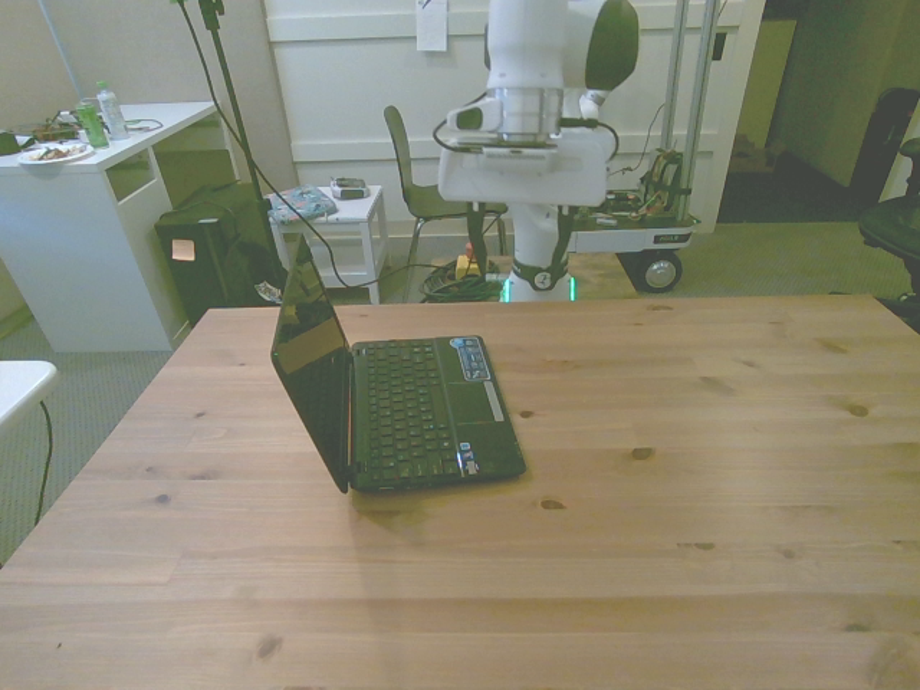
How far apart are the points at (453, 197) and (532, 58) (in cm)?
17.3
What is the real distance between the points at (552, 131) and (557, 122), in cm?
1.1
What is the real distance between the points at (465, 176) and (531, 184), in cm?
7.8
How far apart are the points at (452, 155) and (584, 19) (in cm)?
20.9
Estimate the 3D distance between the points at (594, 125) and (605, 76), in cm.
8.1
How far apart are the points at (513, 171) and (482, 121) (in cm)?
6.6
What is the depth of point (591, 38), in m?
0.63
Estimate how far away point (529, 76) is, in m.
0.58
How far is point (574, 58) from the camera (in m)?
0.64
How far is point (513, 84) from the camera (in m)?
0.59
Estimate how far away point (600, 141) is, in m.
0.61
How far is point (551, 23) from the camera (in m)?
0.57
